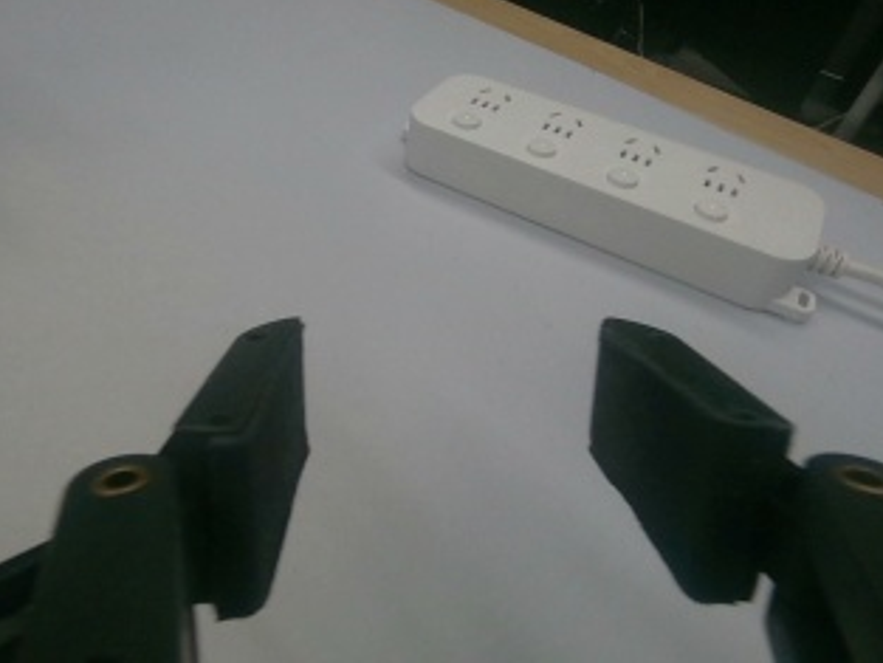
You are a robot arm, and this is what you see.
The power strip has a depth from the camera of 27 cm.
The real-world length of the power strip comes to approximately 19 cm.
